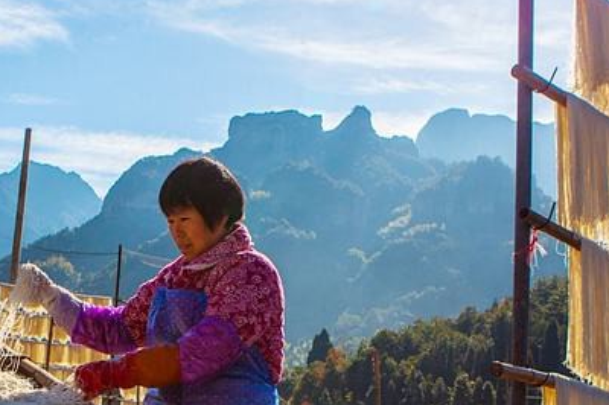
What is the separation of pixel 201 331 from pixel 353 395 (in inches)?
2890

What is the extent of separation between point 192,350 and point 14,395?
566 millimetres

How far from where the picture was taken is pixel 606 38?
609cm

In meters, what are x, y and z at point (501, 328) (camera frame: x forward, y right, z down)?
(78.05, 15.87, 10.11)

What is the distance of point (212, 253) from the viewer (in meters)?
2.87

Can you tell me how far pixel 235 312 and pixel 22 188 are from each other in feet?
59.9

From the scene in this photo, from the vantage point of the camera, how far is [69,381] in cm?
291

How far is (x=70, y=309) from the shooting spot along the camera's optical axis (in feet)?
10.8

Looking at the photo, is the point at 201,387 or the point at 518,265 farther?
the point at 518,265

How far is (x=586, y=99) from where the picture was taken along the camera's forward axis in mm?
5909

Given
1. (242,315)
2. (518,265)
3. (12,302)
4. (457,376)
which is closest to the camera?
(242,315)

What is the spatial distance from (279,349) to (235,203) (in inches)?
17.9

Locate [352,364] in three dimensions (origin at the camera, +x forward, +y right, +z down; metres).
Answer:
(77.35, 3.82, 12.90)

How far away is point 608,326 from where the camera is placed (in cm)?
562

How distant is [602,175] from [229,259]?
348cm

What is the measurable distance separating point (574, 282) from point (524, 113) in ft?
4.15

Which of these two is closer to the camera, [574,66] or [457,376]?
[574,66]

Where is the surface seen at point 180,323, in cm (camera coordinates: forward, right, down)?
(292, -37, 36)

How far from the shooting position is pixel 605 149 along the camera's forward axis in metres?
5.75

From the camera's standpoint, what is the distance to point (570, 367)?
5.40 meters

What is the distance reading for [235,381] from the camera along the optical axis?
2771 millimetres

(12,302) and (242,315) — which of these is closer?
(242,315)

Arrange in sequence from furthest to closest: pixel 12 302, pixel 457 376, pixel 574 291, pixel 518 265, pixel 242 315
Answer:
pixel 457 376, pixel 574 291, pixel 518 265, pixel 12 302, pixel 242 315
